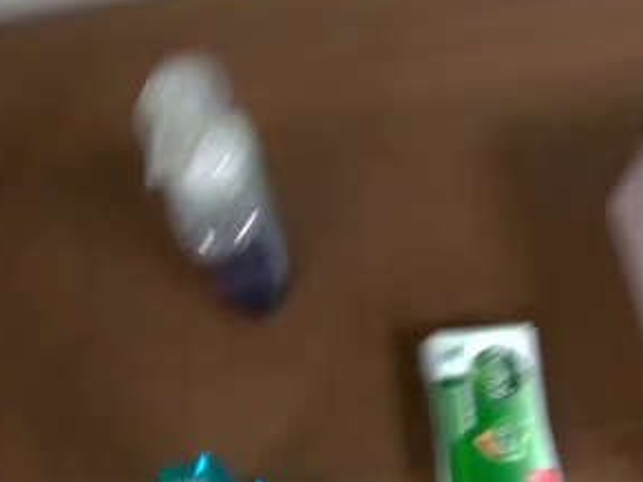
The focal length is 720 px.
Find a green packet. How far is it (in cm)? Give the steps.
Position in the image: (482, 365)
Endpoints: (435, 423), (544, 409)
Size in pixels = sqrt((544 - 435)^2 + (423 - 409)^2) = 110 px
True size ≈ 5.5 cm
Distance from the camera = focal length * true size / size in pixels = 720 * 5.5 / 110 = 36.0 cm
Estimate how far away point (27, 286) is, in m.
0.451
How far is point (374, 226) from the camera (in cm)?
44.6
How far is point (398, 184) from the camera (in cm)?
45.8
